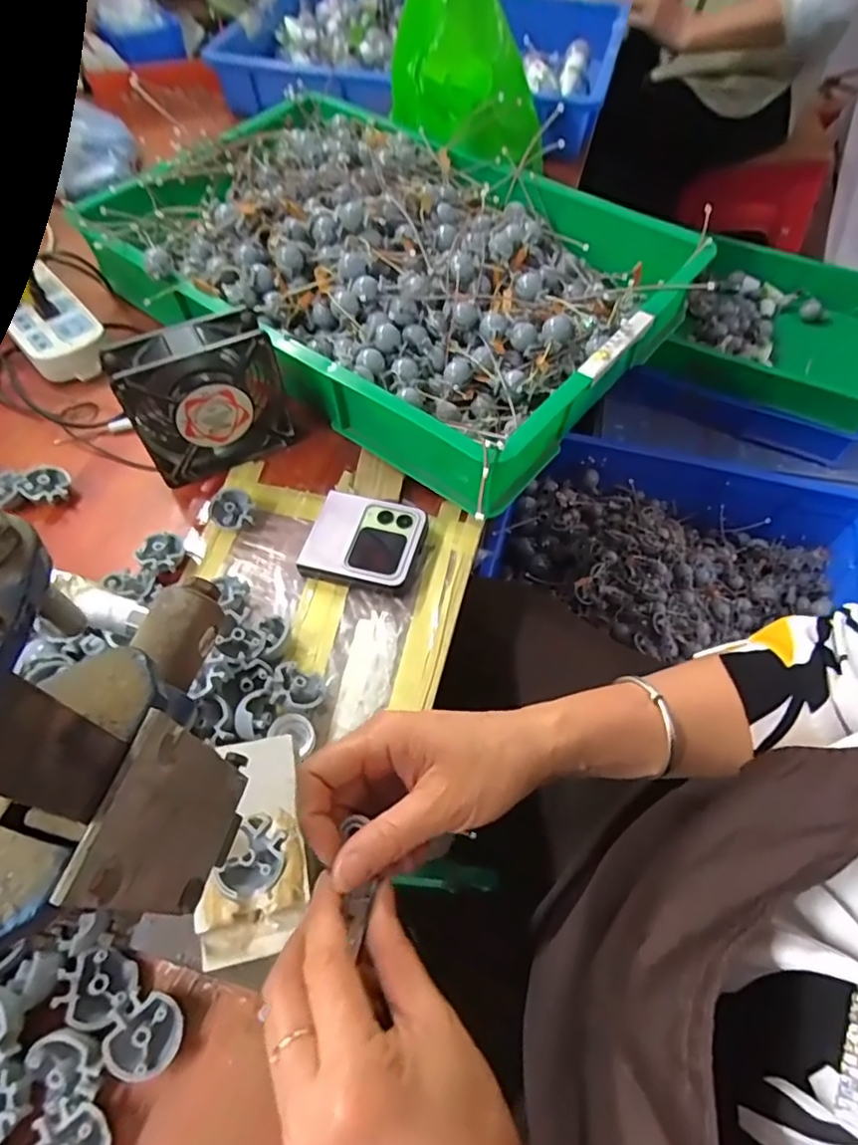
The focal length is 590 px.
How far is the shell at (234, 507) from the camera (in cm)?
48.6
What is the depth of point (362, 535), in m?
0.458
